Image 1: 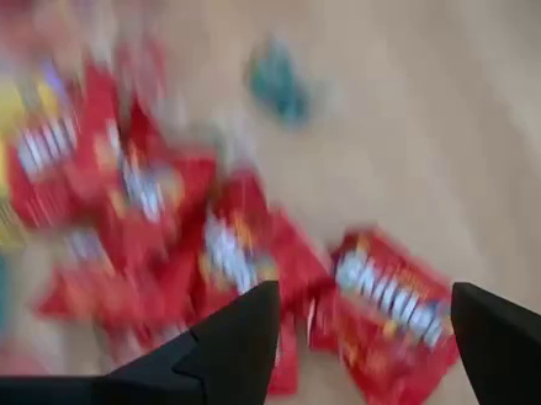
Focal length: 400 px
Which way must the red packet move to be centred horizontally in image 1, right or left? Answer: left
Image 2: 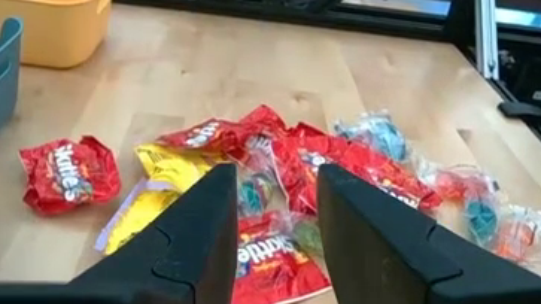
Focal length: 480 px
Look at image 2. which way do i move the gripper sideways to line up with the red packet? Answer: left
